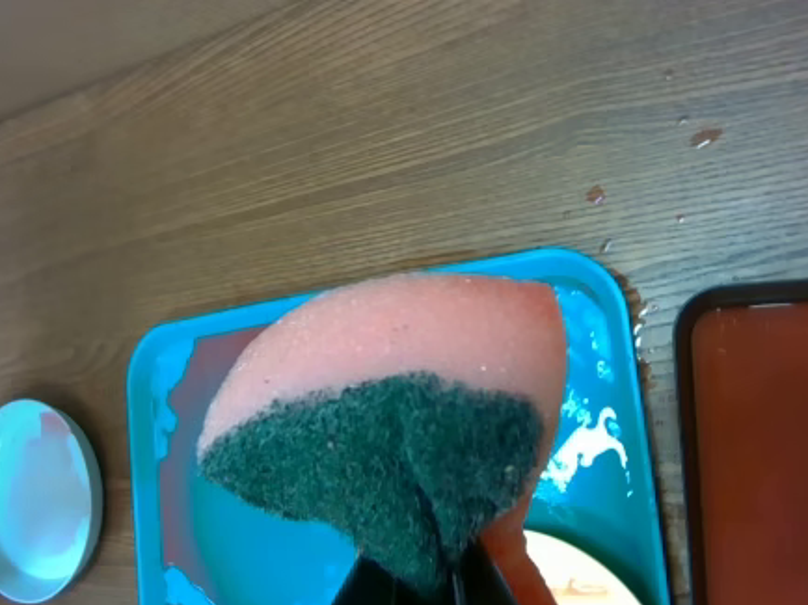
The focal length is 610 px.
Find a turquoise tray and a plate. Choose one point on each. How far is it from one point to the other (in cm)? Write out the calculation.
Turquoise tray: pixel (244, 570), depth: about 47.1 cm
Plate: pixel (32, 477), depth: about 58.3 cm
Gap in the image plane: about 24.4 cm
Depth gap = 58.3 - 47.1 = 11.2 cm
Distance = sqrt(gap in the image plane^2 + depth gap^2) = sqrt(24.4^2 + 11.2^2) = 26.8 cm
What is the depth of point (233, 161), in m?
0.506
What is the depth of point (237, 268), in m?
0.497
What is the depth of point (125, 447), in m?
0.538
